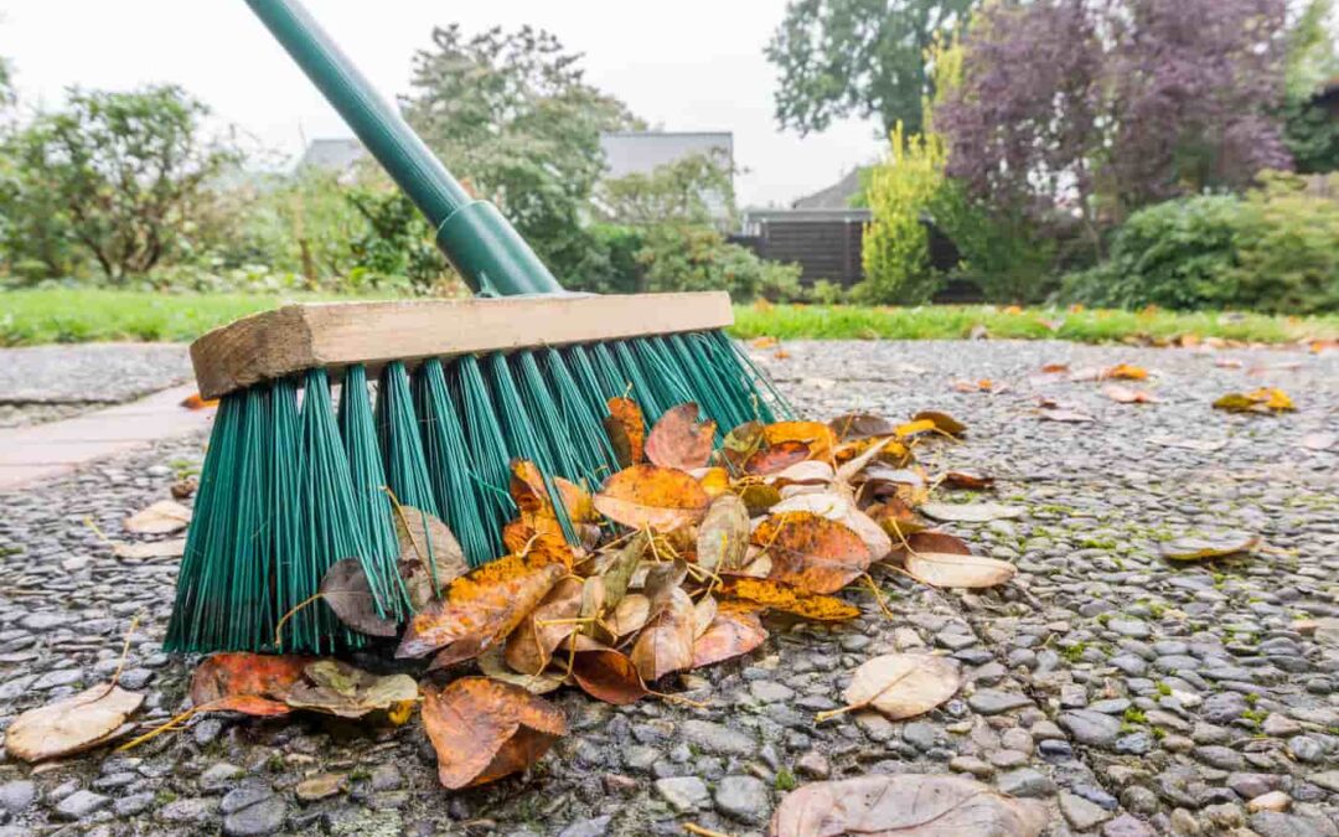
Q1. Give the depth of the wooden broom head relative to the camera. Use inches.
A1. 19.3 in

